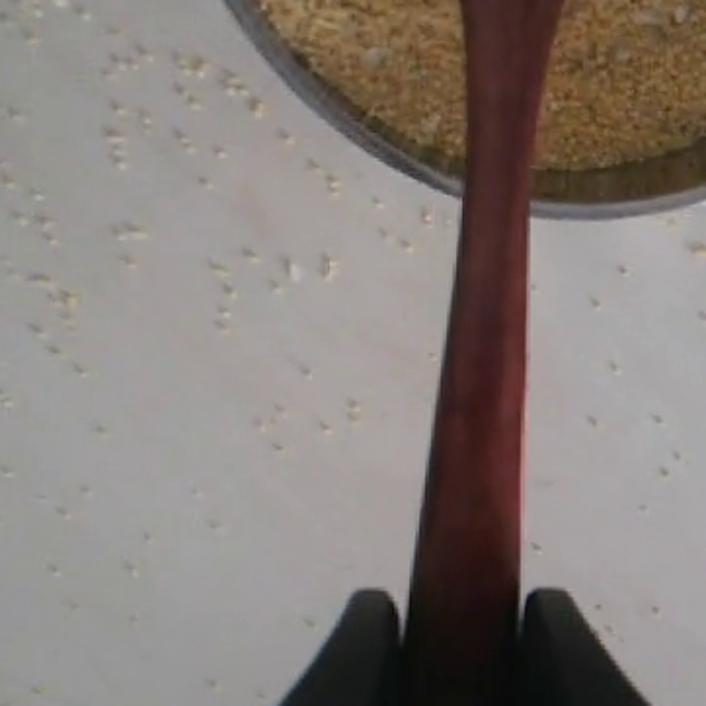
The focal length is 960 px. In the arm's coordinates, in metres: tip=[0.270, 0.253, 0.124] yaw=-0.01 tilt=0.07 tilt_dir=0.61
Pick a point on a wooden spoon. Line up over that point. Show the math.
Wooden spoon: at (465, 572)
Going straight down, the gripper lands at: (459, 660)
Error right in the picture ≈ 0.000 m
Error up in the picture ≈ 0.017 m
Picture right, in the arm's axes = (cos(yaw), sin(yaw)) = (cos(-0.01), sin(-0.01)) = (1.000, -0.010)
Picture up, in the arm's axes = (-sin(yaw), cos(yaw)) = (0.010, 1.000)
Move = error right × picture right + error up × picture up = 0.000 × (1.000, -0.010) + 0.017 × (0.010, 1.000) = (0.000, 0.017) m
New position = tip + move = (0.270, 0.253) + (0.000, 0.017) = (0.270, 0.270) m
Length of the move = √(0.000² + 0.017²) = 0.017 m
Lined up already (within 0.02 m)? 0.017 < 0.02, so yes
